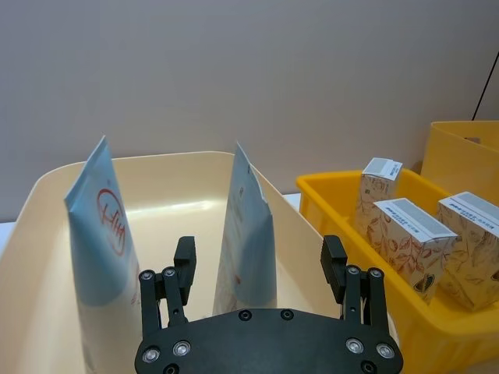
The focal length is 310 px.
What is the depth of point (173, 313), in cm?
14.1
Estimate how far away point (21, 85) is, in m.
0.335
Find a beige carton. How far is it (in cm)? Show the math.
Pixel: (470, 280)
Edge pixels: (468, 192), (468, 308)
Size in the image = 308 - 192 = 116 px
Actual size ≈ 11.2 cm
Distance = focal length · actual size / size in the image = 310 · 11.2 / 116 = 29.9 cm
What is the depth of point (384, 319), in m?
0.139
